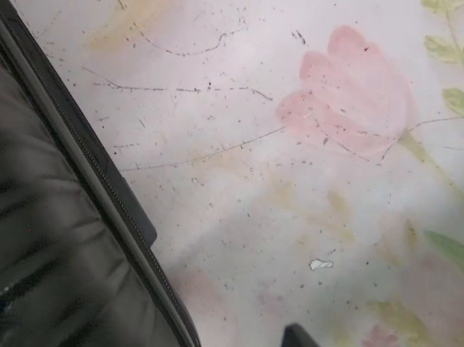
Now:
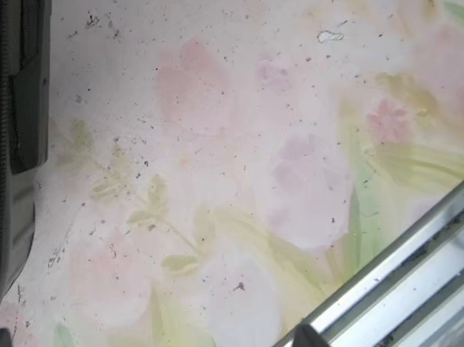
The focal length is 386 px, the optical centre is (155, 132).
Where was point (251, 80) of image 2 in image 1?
[250, 306]
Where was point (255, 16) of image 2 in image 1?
[251, 245]
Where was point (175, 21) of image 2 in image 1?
[179, 251]
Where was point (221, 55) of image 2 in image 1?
[222, 282]
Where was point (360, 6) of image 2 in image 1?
[346, 235]
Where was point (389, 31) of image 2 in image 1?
[375, 259]
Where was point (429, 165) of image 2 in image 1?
out of view
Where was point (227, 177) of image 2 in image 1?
out of view
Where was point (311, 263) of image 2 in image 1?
out of view
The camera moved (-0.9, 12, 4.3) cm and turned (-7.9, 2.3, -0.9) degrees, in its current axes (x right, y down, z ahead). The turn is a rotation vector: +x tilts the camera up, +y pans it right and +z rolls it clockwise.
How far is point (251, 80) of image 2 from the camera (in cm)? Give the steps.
Same point in image 1: (250, 306)
Lens distortion: small, but non-square pixels can throw off triangulation
Depth ≈ 27.3 cm
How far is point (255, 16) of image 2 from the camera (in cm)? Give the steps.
Same point in image 1: (251, 245)
Lens distortion: small, but non-square pixels can throw off triangulation
Depth ≈ 27.4 cm
